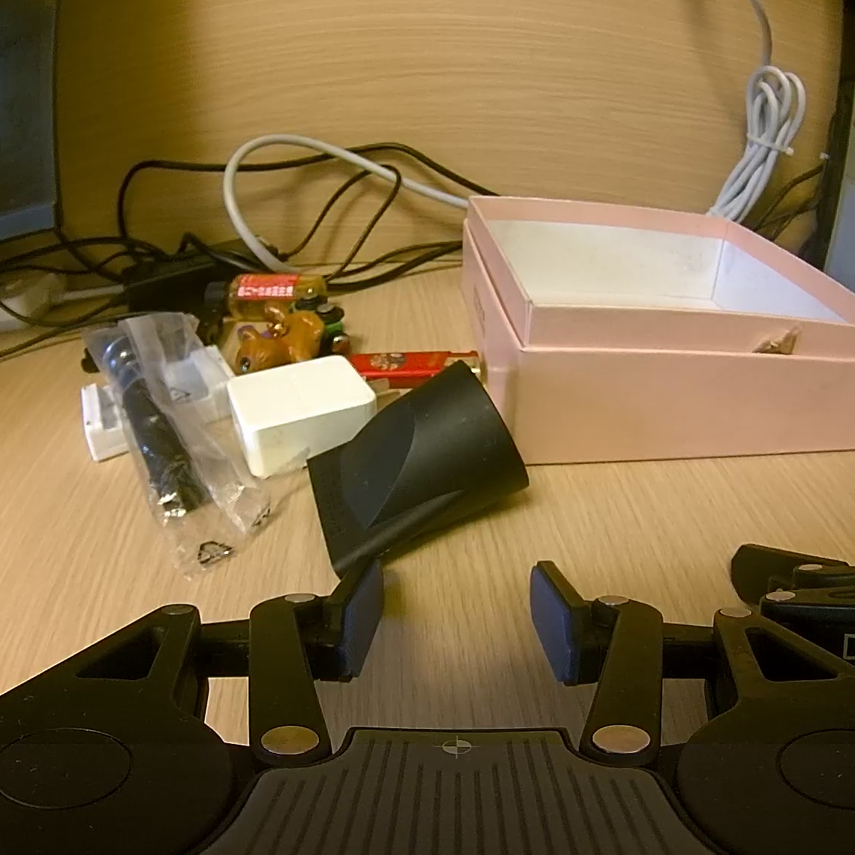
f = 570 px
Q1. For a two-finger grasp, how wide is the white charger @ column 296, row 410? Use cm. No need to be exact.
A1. 6 cm

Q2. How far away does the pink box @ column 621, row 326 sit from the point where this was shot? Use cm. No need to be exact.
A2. 19 cm

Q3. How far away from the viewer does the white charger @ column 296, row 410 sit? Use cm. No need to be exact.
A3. 21 cm

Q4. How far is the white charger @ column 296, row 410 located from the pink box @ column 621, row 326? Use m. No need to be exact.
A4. 0.12 m

